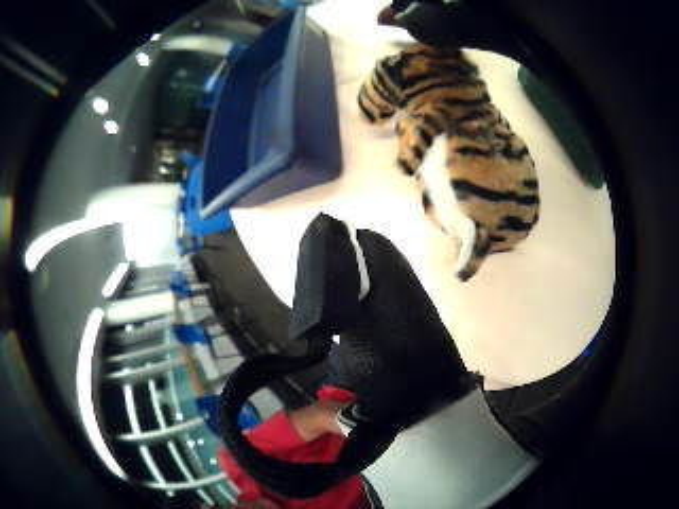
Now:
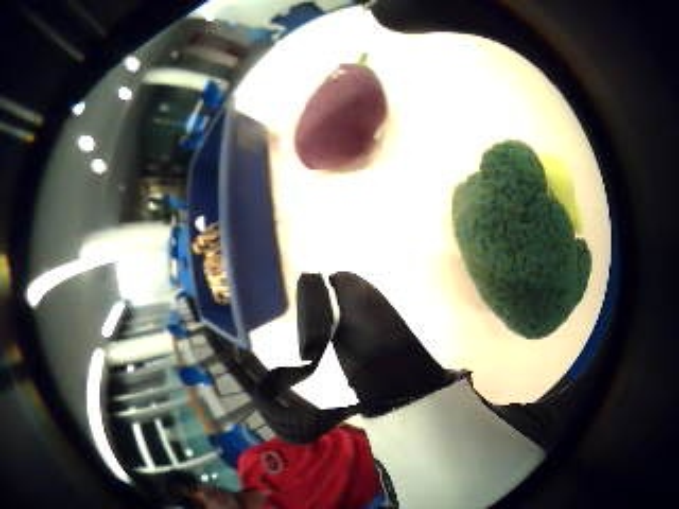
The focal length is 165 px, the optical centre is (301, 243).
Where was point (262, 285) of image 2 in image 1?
[318, 121]
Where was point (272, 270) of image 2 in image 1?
[330, 119]
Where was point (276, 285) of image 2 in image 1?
[334, 138]
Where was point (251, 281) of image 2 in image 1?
[307, 106]
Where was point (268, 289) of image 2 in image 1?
[325, 133]
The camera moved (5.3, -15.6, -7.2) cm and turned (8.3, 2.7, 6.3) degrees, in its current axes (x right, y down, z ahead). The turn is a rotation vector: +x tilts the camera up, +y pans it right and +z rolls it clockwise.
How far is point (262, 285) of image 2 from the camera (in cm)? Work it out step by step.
Same point in image 1: (318, 121)
Lens distortion: too large to triangulate
Depth ~ 22.3 cm
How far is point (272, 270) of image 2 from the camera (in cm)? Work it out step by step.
Same point in image 1: (330, 119)
Lens distortion: too large to triangulate
Depth ~ 24.3 cm
